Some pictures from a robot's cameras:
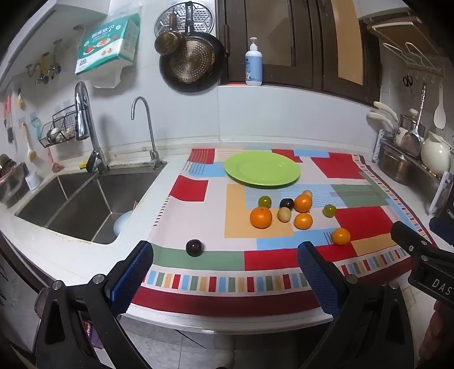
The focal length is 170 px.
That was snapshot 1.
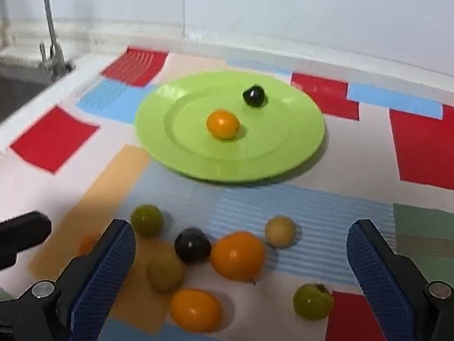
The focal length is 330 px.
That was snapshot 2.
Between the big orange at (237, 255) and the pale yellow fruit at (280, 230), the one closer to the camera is the big orange.
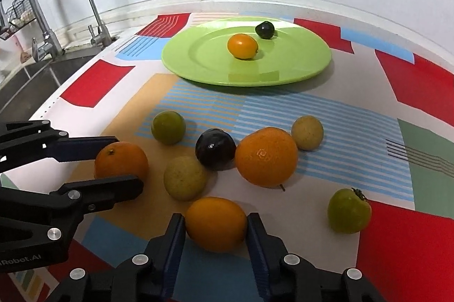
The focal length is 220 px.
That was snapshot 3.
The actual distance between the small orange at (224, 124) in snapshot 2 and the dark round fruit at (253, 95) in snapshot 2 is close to 80 mm.
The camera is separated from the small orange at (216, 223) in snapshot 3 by 104 mm.
